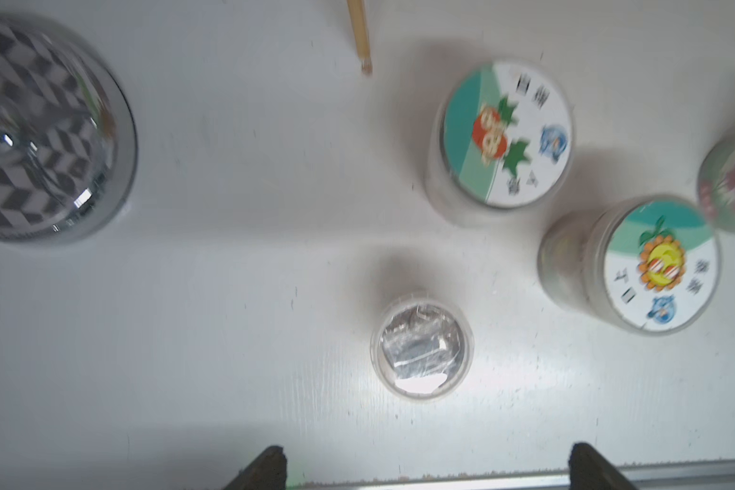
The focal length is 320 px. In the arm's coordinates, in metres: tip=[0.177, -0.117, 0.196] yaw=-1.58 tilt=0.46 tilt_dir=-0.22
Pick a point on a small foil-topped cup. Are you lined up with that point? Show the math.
Small foil-topped cup: at (421, 347)
Going straight down, the gripper lands at: (395, 348)
Error right in the image: about 0.017 m
Error up in the image: about 0.000 m
Image right, in the arm's axes = (cos(yaw), sin(yaw)) = (cos(-1.58), sin(-1.58)) = (-0.009, -1.000)
Image up, in the arm's axes = (-sin(yaw), cos(yaw)) = (1.000, -0.009)
Move = error right * image right + error up * image up = 0.017 * (-0.009, -1.000) + 0.000 * (1.000, -0.009) = (0.000, -0.017) m
New position = tip + move = (0.177, -0.117) + (0.000, -0.017) = (0.177, -0.134) m
Length of the move = sqrt(0.000^2 + (-0.017)^2) = 0.017 m
Lined up (within 0.02 m)? 0.017 < 0.02, so yes
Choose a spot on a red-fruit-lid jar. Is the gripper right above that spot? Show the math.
Red-fruit-lid jar: at (506, 134)
Going straight down, the gripper lands at: (395, 348)
Error right in the image: about 0.062 m
Error up in the image: about 0.122 m
Image right, in the arm's axes = (cos(yaw), sin(yaw)) = (cos(-1.58), sin(-1.58)) = (-0.009, -1.000)
Image up, in the arm's axes = (-sin(yaw), cos(yaw)) = (1.000, -0.009)
Move = error right * image right + error up * image up = 0.062 * (-0.009, -1.000) + 0.122 * (1.000, -0.009) = (0.121, -0.063) m
New position = tip + move = (0.177, -0.117) + (0.121, -0.063) = (0.298, -0.180) m
Length of the move = sqrt(0.121^2 + (-0.063)^2) = 0.136 m
Lined up (within 0.02 m)? 0.136 >= 0.02, so no
